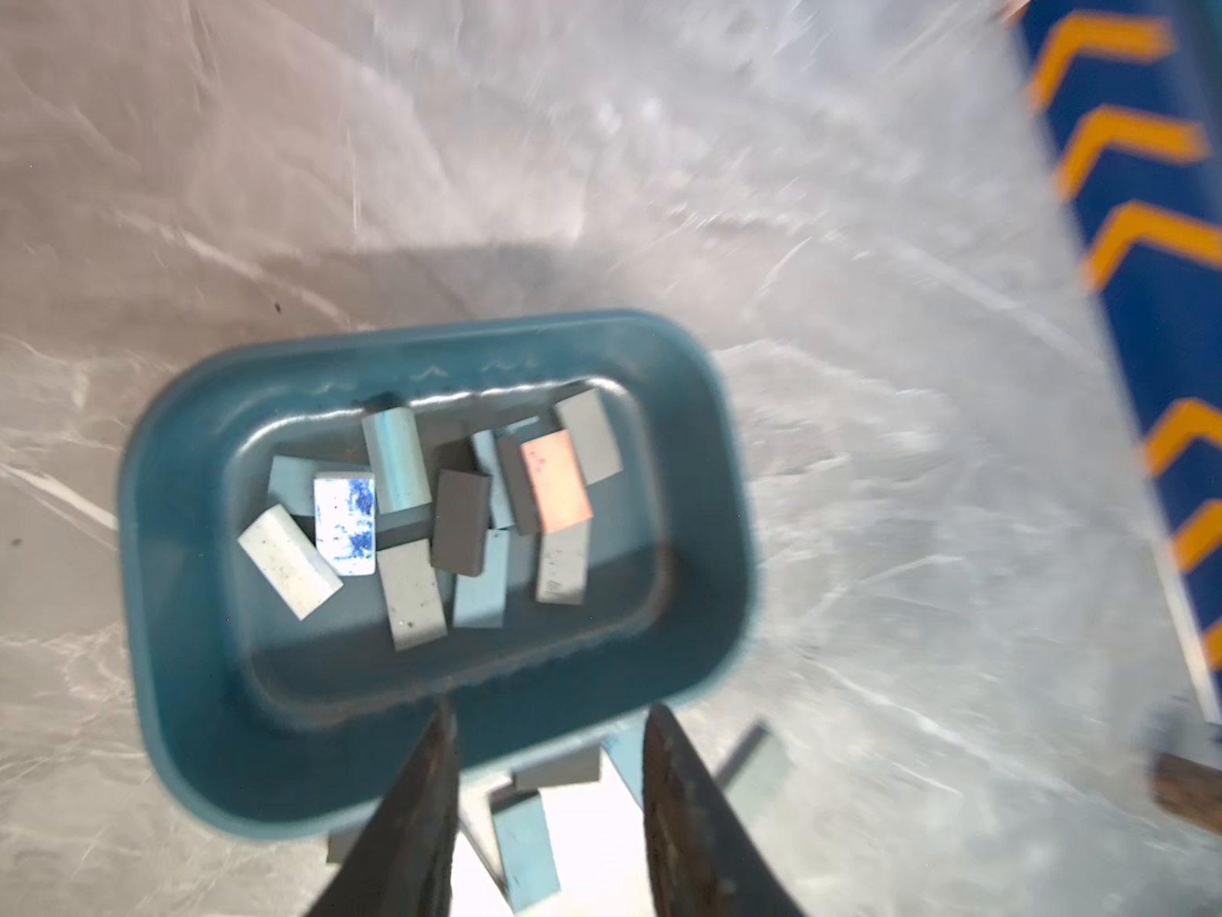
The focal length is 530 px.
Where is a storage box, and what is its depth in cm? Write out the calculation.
Position in the image: (184, 560)
Edge pixels: (125, 610), (751, 533)
Apparent size = sqrt((751 - 125)^2 + (610 - 533)^2) = 631 px
Real size: about 24.4 cm
Distance from the camera = focal length * real size / apparent size = 530 * 24.4 / 631 = 20.5 cm
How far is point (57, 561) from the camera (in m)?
0.225
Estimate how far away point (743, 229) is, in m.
0.345
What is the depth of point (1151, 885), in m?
0.376
